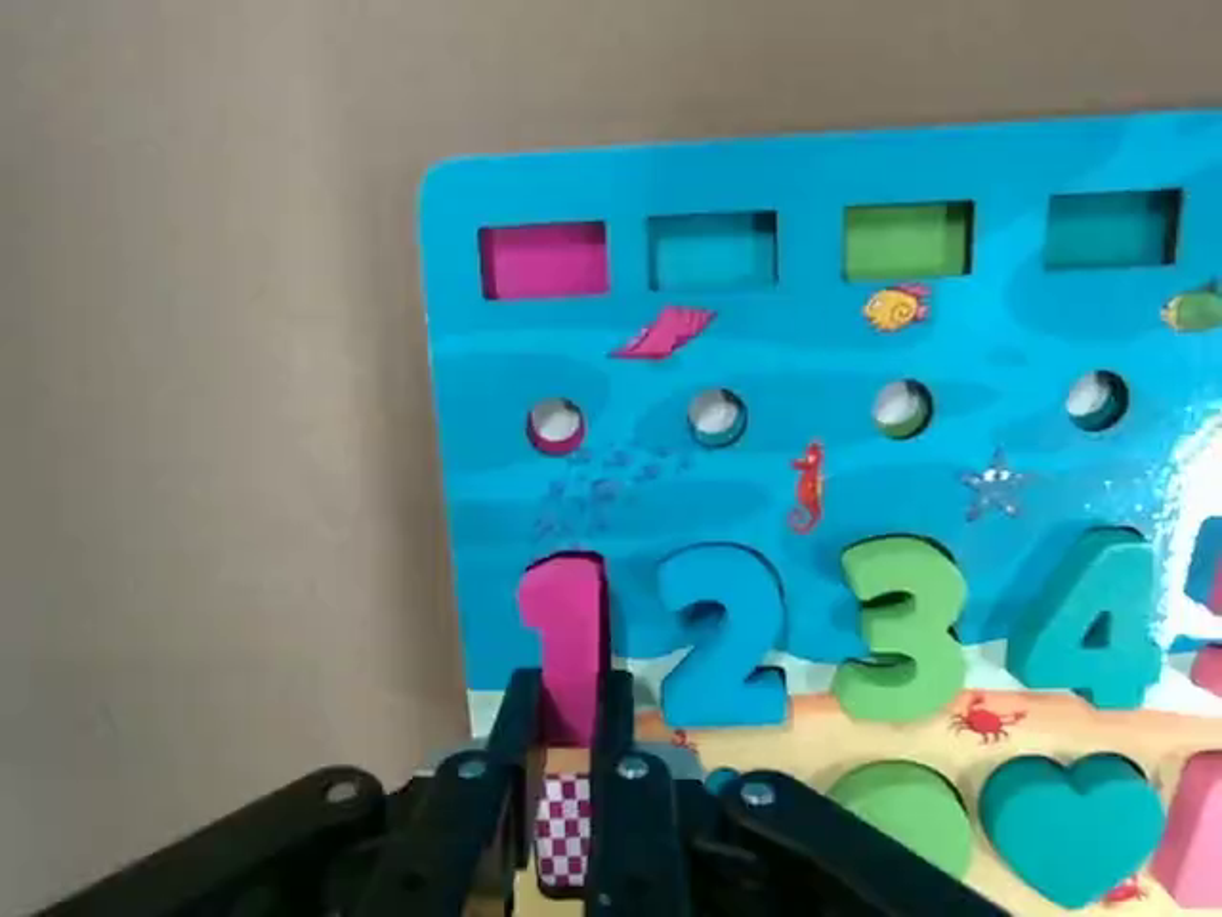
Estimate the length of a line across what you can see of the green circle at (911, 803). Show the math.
Actual span ≈ 3.0 cm
Edge pixels: (855, 767), (971, 841)
Span in pixels = sqrt((971 - 855)^2 + (841 - 767)^2) = 138 px
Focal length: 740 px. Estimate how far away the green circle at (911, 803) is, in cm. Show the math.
Depth = focal length * actual span / span in pixels = 740 * 3.0 / 138 = 16.1 cm
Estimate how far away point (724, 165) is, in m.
0.14
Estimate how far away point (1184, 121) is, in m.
0.14
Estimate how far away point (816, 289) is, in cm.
14.4
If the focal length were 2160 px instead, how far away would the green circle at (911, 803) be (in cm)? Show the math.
Depth = focal length * actual span / span in pixels = 2160 * 3.0 / 138 = 47.0 cm
